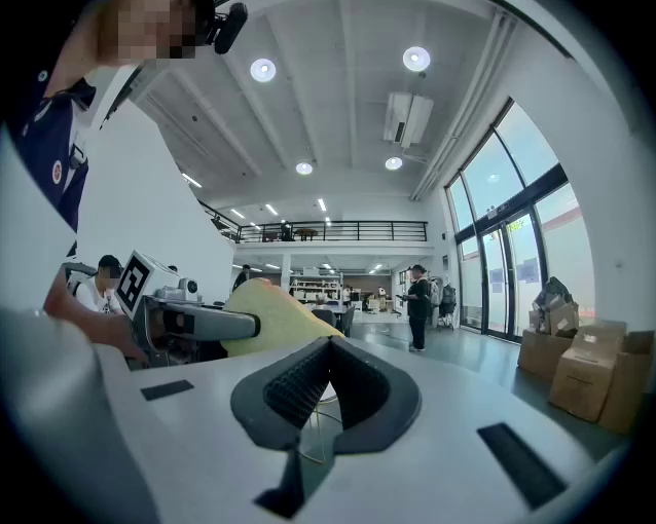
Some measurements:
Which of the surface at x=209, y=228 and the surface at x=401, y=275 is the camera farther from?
The surface at x=401, y=275
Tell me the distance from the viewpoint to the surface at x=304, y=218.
Approximately 27.6 feet
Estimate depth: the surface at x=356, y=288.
Approximately 24.9 feet
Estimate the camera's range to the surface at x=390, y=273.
Approximately 24.2 feet
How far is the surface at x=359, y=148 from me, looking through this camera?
Approximately 15.5 feet
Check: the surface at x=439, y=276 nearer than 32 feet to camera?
Yep
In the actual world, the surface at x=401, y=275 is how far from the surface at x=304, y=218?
Approximately 19.4 feet
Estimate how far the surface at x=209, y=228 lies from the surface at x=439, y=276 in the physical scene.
Approximately 20.6 feet
